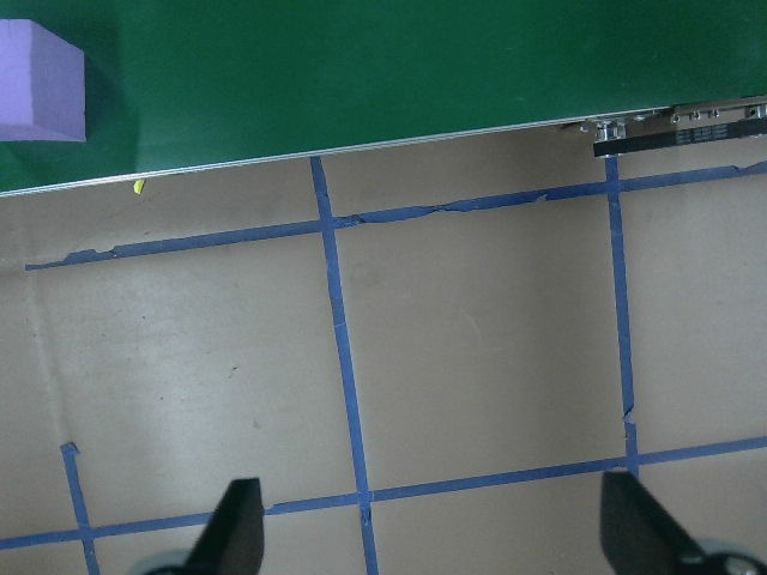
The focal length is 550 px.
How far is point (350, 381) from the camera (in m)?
0.475
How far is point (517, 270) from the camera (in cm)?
46.6
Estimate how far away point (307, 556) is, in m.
0.494
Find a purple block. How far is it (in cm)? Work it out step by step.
Position in the image: (42, 83)
Endpoints: (43, 28), (43, 140)
Span in pixels = 140 - 28 = 112 px
Real span ~ 6.5 cm
Distance = focal length * real span / span in pixels = 550 * 6.5 / 112 = 31.9 cm
